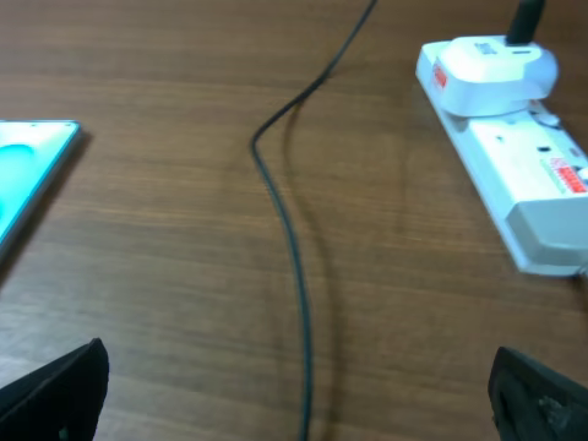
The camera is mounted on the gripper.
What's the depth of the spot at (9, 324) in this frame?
Approx. 19.1 centimetres.
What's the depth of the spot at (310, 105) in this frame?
Approx. 30.4 centimetres.
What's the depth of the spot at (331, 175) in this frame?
Approx. 25.3 centimetres.
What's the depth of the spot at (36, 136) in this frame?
Approx. 27.0 centimetres.
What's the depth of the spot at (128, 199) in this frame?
Approx. 24.4 centimetres.
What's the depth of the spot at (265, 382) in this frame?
Approx. 17.1 centimetres.
